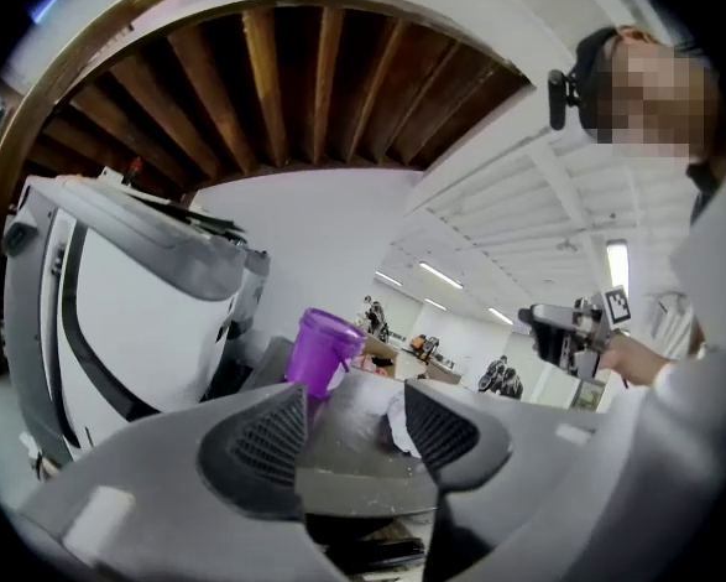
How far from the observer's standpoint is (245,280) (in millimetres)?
888

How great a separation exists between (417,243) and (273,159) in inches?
111.91

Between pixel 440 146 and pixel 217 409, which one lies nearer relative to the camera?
pixel 217 409

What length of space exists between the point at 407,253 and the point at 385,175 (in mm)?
2675

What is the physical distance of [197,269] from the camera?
276 millimetres

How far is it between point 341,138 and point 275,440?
1.551 m

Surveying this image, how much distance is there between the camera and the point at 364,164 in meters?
1.427

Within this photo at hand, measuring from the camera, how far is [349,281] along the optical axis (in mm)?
1538

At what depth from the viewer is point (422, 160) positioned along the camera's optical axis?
153.8 centimetres

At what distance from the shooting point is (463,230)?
2.394 m

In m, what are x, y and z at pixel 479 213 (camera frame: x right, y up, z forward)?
(1.366, 0.906, 1.908)

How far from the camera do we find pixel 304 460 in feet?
0.655

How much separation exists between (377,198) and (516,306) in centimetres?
430.2

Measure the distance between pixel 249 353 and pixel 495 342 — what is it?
6385 millimetres

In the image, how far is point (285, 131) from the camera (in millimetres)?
961

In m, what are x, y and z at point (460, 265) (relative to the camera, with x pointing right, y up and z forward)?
(1.887, 0.490, 3.369)

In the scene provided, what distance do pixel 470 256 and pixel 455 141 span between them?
211.7 cm

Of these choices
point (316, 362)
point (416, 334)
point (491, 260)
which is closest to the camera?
point (316, 362)

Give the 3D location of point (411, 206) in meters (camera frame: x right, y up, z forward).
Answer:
(0.573, 1.000, 2.063)

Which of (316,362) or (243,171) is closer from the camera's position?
(316,362)

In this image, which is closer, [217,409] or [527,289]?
[217,409]

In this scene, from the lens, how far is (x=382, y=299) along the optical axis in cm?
634.1

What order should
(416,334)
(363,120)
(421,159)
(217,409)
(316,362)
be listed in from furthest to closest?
1. (416,334)
2. (421,159)
3. (363,120)
4. (316,362)
5. (217,409)
